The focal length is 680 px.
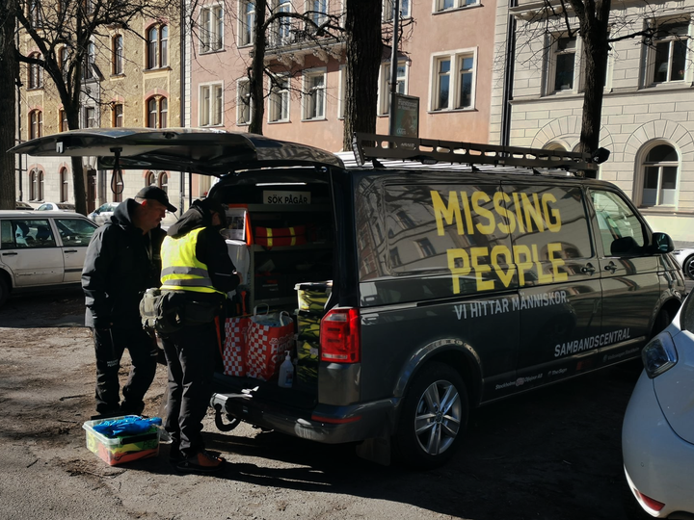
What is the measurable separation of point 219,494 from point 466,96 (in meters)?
22.4

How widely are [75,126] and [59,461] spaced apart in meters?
14.9

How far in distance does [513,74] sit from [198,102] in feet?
56.3

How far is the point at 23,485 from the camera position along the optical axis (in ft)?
13.6

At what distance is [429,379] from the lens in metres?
4.41

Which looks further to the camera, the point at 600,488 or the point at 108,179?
the point at 108,179

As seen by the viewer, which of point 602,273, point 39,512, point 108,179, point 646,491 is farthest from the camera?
point 108,179

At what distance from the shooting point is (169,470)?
4.52 m

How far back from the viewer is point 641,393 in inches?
138

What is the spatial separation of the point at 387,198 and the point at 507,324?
141 centimetres

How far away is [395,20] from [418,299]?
1200cm

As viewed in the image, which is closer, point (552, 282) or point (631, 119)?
point (552, 282)

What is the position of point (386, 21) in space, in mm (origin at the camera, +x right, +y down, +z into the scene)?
(1423, -8696, 24625)

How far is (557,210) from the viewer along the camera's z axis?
557cm

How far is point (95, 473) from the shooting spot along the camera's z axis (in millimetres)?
4418

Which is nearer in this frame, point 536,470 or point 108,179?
point 536,470

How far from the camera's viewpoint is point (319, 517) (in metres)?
3.86

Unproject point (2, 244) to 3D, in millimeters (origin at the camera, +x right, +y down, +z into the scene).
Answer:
(-5396, -249, 10578)

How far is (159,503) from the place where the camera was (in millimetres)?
3996

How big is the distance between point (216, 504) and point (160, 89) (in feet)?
112

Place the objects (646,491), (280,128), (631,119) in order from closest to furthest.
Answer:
(646,491), (631,119), (280,128)

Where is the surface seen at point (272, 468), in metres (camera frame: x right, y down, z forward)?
(-0.51, 1.42, 4.59)

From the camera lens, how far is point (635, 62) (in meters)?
20.5
